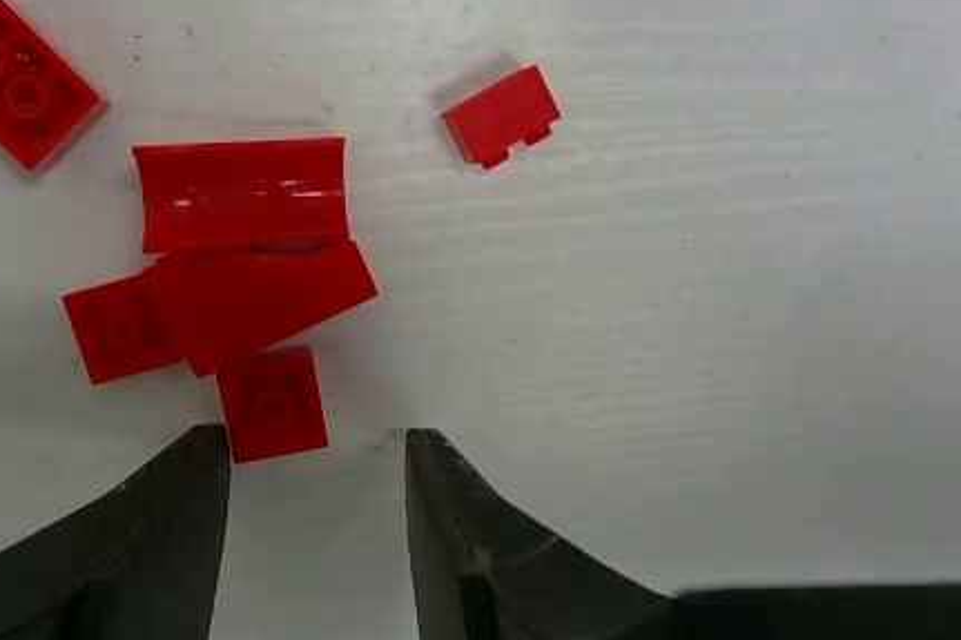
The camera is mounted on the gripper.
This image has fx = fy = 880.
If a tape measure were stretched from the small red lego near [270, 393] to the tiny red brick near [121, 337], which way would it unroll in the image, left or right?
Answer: left
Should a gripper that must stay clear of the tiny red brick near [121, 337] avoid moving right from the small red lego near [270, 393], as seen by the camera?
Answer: no
